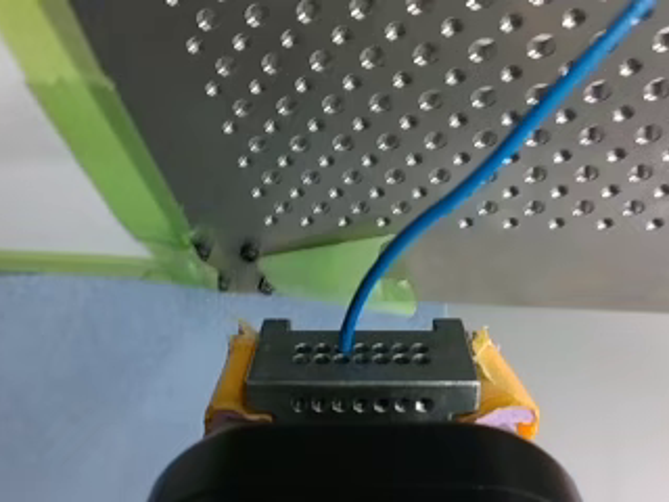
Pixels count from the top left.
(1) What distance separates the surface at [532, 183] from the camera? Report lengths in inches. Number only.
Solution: 10.6
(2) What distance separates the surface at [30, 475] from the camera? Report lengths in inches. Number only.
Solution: 22.7
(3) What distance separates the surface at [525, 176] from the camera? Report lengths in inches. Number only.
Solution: 10.6
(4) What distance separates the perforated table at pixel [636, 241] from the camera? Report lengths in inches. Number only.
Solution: 11.1
